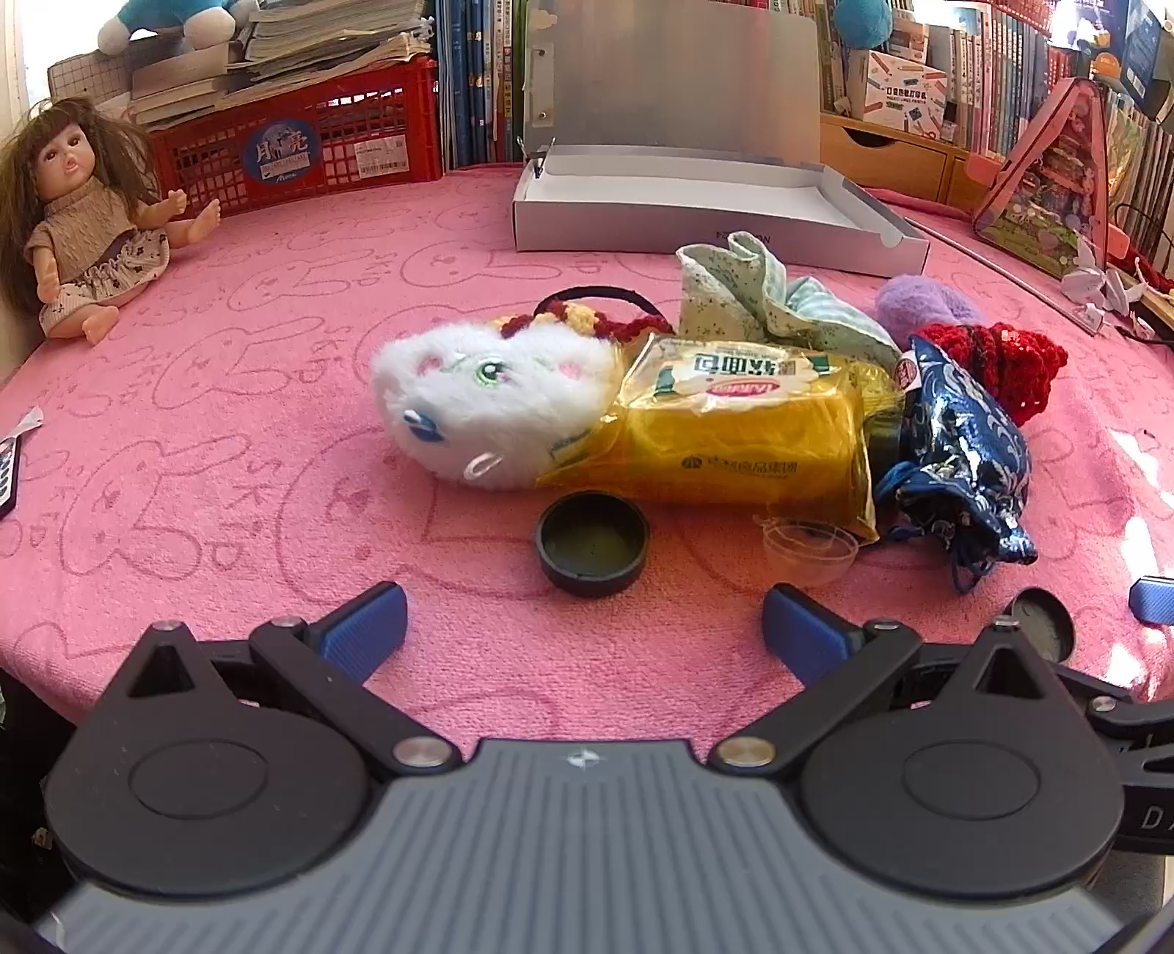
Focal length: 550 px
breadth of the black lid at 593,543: 3.4 centimetres
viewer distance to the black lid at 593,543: 16.4 centimetres
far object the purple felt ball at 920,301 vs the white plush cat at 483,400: the purple felt ball
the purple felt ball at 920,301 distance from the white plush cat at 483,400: 22.8 centimetres
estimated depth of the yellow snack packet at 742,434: 14.8 centimetres
